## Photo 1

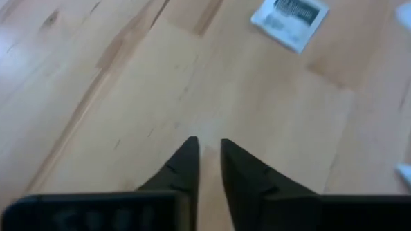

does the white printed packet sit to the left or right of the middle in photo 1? Right
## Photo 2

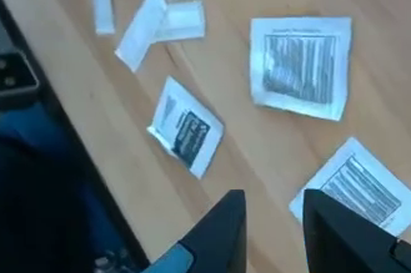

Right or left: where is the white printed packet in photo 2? Right
